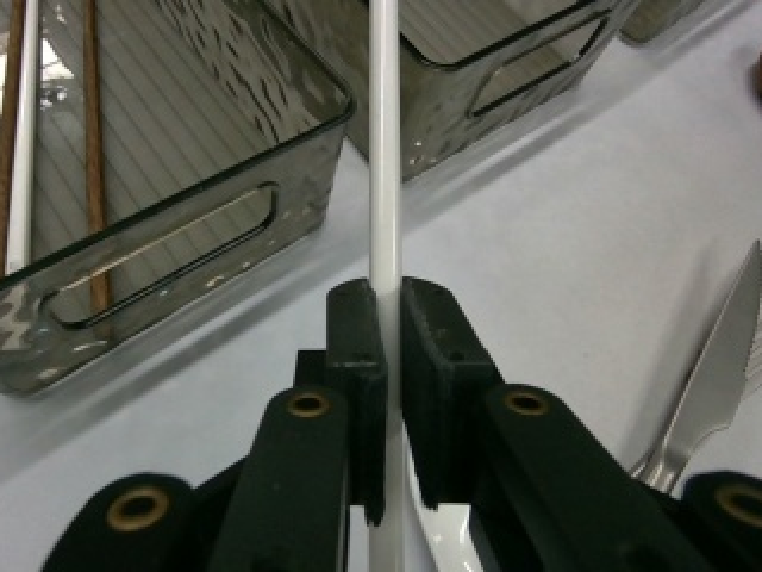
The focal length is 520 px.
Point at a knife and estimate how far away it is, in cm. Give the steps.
Position in the image: (706, 408)
Edges: (698, 361), (743, 383)
Size in pixels = sqrt((743 - 698)^2 + (383 - 361)^2) = 50 px
Actual size ≈ 2.0 cm
Distance from the camera = focal length * actual size / size in pixels = 520 * 2.0 / 50 = 20.8 cm
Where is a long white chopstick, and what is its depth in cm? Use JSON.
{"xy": [386, 98], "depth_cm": 9.8}
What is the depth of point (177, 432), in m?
0.199
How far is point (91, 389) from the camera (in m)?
0.201
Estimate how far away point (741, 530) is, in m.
0.052
